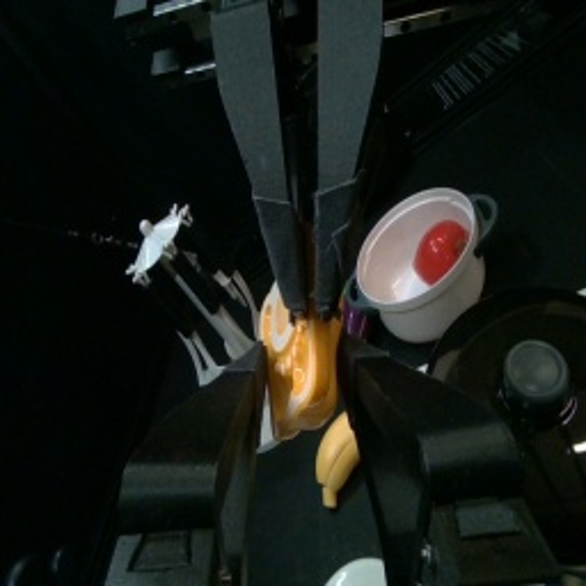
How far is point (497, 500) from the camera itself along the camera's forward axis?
0.071 m

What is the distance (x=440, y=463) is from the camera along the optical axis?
0.071 meters

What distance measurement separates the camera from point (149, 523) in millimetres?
69

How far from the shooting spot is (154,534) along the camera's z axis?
0.069m

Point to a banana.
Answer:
[339, 458]

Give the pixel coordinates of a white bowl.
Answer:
(436, 287)
